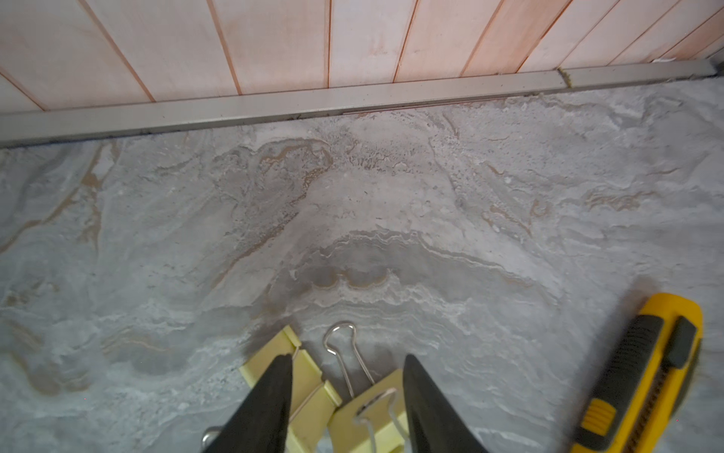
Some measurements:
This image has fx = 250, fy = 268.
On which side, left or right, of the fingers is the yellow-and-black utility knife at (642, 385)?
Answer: right
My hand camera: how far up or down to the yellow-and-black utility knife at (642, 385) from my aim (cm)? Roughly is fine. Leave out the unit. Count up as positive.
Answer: -6
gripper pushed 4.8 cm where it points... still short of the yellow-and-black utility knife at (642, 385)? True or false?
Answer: false
